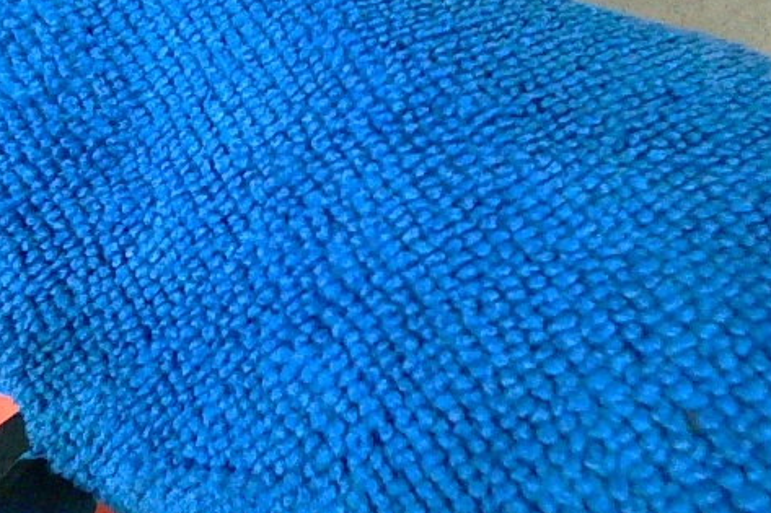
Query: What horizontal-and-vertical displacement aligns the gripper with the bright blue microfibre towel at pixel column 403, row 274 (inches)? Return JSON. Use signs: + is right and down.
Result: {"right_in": 0.0, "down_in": -1.3}
